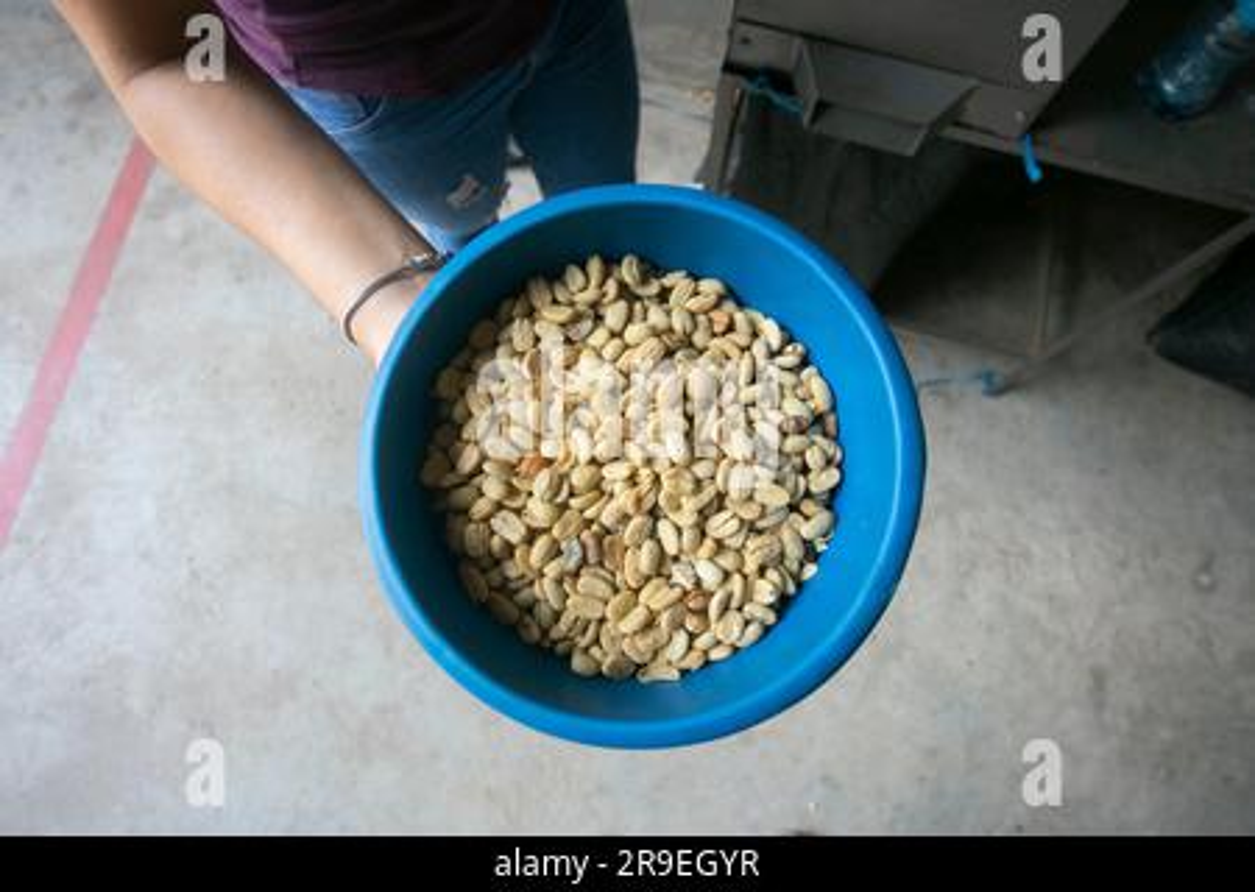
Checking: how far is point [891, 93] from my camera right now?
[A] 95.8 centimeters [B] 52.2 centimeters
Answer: [B] 52.2 centimeters
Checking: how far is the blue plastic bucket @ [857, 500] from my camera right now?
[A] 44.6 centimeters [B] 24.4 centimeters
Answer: [A] 44.6 centimeters
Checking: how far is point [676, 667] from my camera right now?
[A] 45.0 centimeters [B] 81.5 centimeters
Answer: [A] 45.0 centimeters
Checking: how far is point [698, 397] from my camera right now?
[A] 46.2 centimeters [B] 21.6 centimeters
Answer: [A] 46.2 centimeters
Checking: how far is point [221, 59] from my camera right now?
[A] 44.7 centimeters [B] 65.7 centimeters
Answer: [A] 44.7 centimeters
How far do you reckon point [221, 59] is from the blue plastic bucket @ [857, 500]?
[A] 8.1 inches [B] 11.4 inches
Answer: [B] 11.4 inches
